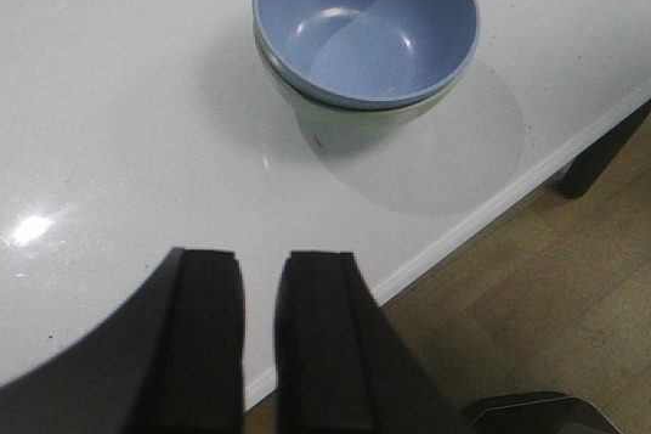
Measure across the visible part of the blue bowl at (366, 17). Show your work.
True span ≈ 13.1 cm
Edge pixels: (254, 16), (477, 16)
Span in the image = 477 - 254 = 223 px
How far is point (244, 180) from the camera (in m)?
0.376
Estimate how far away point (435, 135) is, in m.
0.388
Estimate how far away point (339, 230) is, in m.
0.357
